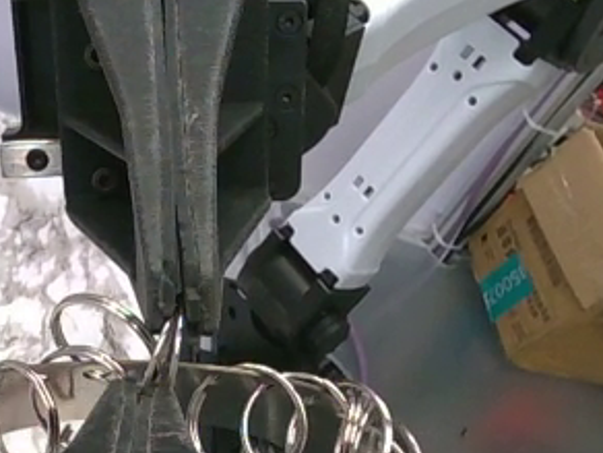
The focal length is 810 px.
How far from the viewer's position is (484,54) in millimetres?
531

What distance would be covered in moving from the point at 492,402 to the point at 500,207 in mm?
222

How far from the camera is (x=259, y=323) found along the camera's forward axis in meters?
0.64

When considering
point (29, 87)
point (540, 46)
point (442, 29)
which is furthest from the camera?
point (540, 46)

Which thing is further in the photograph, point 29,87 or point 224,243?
point 29,87

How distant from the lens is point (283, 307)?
59.6 centimetres

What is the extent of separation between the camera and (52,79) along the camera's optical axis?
0.671ft

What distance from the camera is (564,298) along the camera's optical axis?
0.82 meters

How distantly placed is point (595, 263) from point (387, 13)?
1.638ft

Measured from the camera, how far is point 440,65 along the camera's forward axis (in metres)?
0.55

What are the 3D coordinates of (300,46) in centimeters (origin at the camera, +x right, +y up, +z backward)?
(-0.1, 4.4, -20.6)

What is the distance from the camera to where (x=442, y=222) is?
0.96m

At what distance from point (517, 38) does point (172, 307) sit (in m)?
0.43

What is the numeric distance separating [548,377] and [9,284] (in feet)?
1.88

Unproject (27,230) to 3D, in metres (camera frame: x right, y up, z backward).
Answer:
(-0.239, -0.003, -0.684)

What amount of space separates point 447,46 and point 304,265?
174 mm

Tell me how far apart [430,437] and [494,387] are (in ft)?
0.42

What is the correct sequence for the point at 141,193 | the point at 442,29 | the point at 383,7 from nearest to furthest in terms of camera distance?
the point at 141,193 → the point at 383,7 → the point at 442,29

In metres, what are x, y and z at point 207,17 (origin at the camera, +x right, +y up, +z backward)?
(-0.019, 0.040, -0.160)

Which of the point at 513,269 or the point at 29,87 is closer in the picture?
the point at 29,87

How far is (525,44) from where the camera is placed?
0.51 meters

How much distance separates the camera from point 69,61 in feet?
0.62

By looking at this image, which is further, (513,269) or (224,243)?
(513,269)
